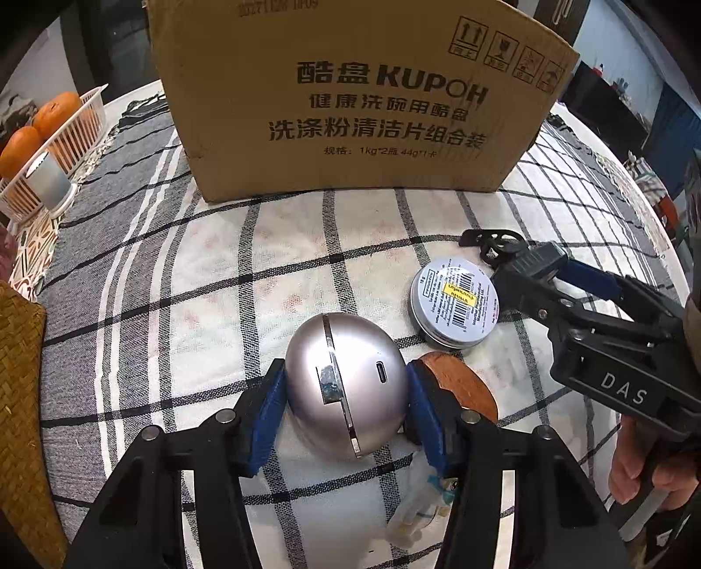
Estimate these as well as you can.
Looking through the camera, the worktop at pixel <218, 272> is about 0.142 m away.
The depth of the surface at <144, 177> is 0.173 m.
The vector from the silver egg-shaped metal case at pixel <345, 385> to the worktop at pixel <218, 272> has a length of 0.099 m.
